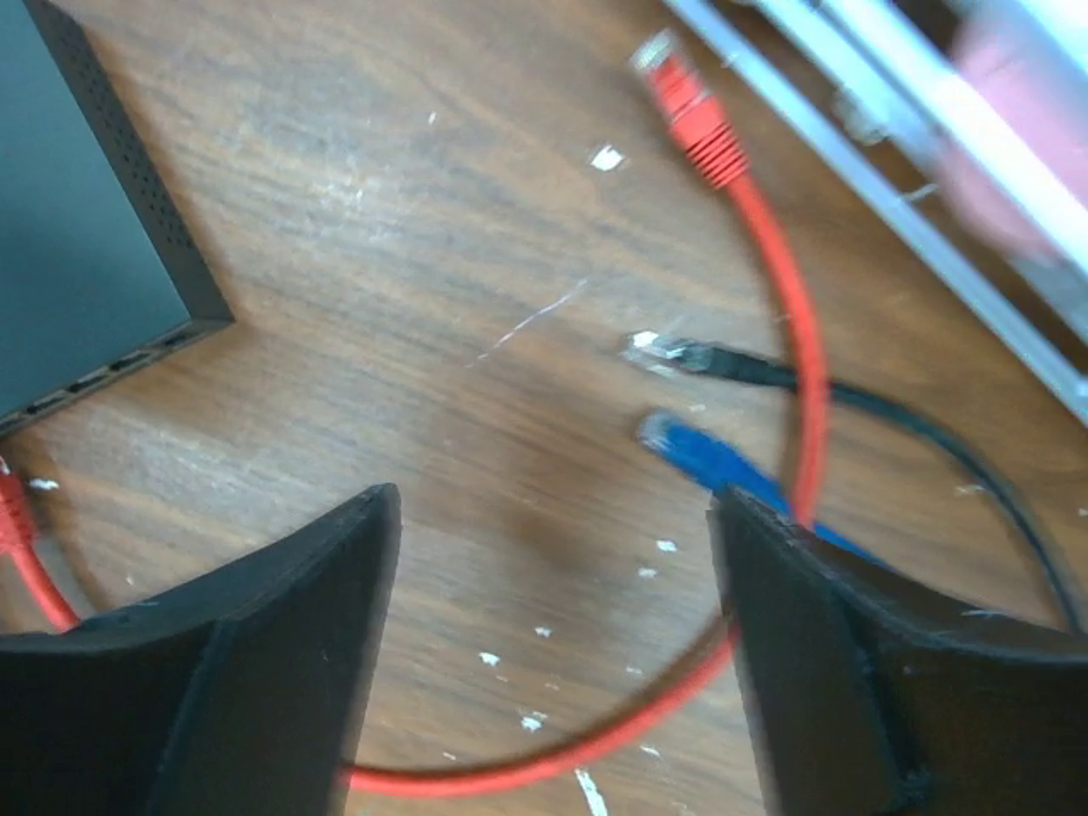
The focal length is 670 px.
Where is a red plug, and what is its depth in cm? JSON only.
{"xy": [692, 111], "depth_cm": 18.2}
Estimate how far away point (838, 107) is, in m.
0.198
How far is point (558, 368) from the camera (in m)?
0.207
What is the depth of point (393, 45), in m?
0.197
